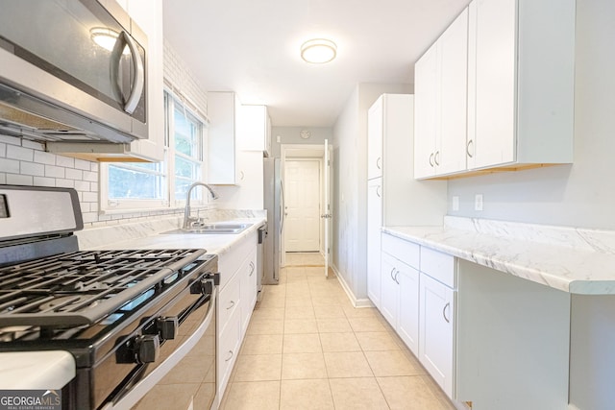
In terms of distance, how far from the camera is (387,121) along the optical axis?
2.45 meters

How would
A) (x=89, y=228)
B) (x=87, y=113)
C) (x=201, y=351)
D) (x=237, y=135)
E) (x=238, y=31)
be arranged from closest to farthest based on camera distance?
(x=87, y=113) < (x=201, y=351) < (x=89, y=228) < (x=238, y=31) < (x=237, y=135)

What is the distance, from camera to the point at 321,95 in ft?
10.9

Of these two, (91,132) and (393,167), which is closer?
(91,132)

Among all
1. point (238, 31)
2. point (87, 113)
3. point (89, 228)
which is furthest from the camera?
point (238, 31)

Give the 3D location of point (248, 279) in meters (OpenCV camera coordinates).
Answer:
(-0.49, 0.62, 2.28)

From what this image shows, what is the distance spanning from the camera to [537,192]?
1518 millimetres

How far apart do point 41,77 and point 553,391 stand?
7.48 ft

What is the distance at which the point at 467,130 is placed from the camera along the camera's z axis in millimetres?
1721

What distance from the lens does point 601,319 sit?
1218 millimetres

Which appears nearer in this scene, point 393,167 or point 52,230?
point 52,230

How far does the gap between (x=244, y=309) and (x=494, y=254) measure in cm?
167

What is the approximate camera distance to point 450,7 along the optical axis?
1.78 meters

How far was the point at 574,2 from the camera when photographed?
1325 millimetres

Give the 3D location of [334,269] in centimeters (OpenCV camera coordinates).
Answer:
(45, 105, 446)

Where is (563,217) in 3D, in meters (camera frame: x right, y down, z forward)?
(1.29, 0.06, 1.37)

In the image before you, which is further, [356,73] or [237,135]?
[237,135]

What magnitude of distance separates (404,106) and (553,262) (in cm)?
179

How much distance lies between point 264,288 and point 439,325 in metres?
2.45

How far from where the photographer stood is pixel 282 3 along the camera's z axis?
5.79 ft

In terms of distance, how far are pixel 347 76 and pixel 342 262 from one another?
2.38 metres

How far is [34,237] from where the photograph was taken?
0.96 m

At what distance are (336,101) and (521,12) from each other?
2311 millimetres
